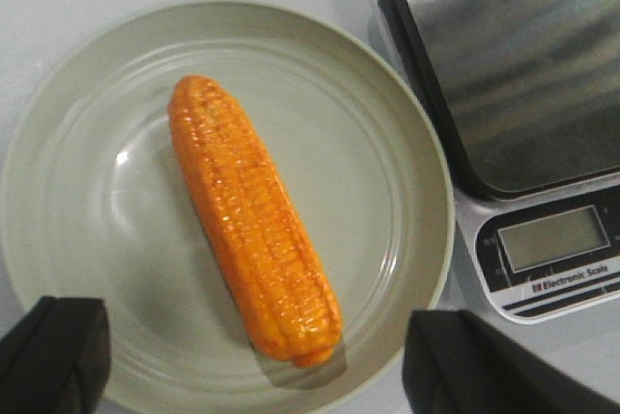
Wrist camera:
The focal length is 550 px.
> Let me know whether the corn exceeds 7cm in width.
A) No
B) Yes
A) No
> How much does the corn measure along its longest side?
A) 5cm
B) 3cm
C) 8cm
D) 13cm
D) 13cm
> Please report the distance between the lens and the corn.
A) 21cm
B) 31cm
A) 21cm
> What's the camera's distance to the scale?
A) 9cm
B) 27cm
C) 13cm
D) 19cm
B) 27cm
